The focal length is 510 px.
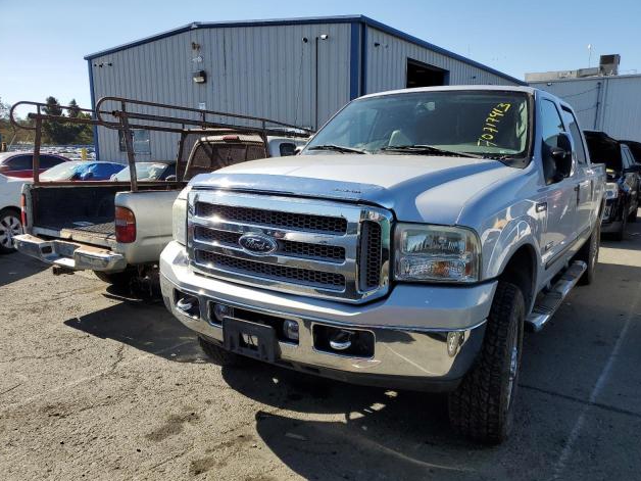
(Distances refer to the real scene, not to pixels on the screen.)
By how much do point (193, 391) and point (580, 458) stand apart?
2.39m

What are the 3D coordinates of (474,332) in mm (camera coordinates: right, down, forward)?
(704, 421, 2353)

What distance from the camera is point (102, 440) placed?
291 cm

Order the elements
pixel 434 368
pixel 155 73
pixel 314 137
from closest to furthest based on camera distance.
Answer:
pixel 434 368, pixel 314 137, pixel 155 73

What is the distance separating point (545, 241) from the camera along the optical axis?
3565 mm

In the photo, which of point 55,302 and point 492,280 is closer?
point 492,280

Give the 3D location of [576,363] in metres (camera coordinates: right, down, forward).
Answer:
(2.00, 0.96, 4.02)

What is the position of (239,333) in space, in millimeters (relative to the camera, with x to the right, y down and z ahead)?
(-429, 491, 2706)

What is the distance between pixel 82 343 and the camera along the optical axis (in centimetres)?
442

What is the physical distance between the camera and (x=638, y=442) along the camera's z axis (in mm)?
2870

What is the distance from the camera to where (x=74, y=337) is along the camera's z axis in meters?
4.57

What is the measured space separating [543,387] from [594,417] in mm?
444

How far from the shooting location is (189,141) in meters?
7.16

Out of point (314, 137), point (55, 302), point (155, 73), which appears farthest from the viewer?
point (155, 73)

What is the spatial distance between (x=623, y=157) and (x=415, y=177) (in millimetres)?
9808

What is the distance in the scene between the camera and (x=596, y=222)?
619cm

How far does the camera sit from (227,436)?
2.95m

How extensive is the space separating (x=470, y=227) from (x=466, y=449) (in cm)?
130

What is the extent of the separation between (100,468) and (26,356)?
195 centimetres

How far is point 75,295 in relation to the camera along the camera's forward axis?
5.92 m

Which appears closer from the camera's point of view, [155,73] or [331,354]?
[331,354]

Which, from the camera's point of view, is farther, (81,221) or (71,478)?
(81,221)

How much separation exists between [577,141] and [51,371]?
514cm
